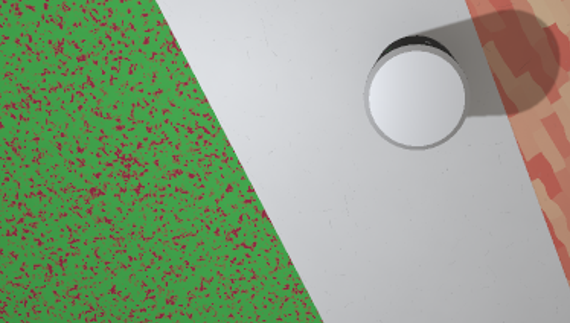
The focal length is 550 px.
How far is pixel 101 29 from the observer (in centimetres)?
129.6

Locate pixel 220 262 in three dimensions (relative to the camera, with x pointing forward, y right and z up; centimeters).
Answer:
(139.9, -14.3, -24.5)

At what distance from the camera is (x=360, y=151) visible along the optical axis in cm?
49.9

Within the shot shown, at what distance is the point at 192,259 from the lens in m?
1.412

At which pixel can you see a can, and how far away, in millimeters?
(416, 93), 366 millimeters

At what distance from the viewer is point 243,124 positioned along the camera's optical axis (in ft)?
1.695

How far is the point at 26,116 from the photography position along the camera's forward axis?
1393 millimetres

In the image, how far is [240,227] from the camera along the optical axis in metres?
1.361

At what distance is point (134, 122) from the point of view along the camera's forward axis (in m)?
1.341

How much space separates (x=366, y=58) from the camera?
475 mm
